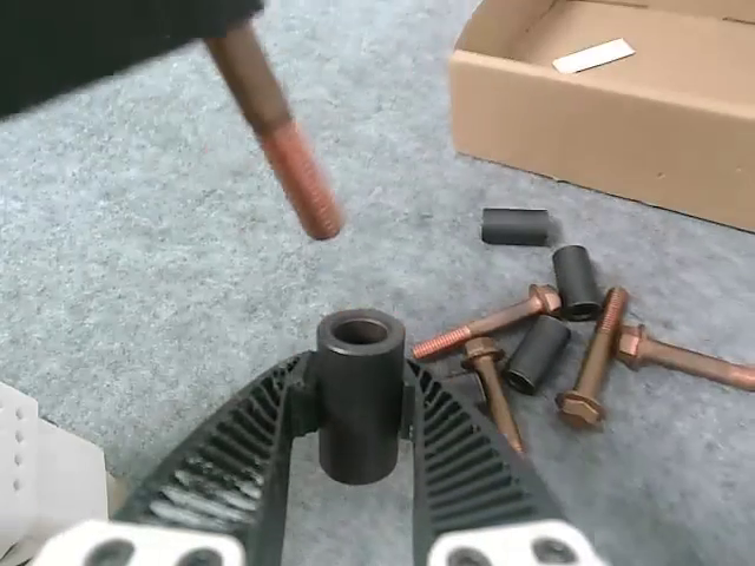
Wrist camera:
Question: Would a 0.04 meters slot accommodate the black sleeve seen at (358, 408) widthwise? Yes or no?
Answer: yes

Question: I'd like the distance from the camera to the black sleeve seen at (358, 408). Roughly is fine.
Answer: 12 centimeters

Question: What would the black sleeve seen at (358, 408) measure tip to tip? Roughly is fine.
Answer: 4 centimeters

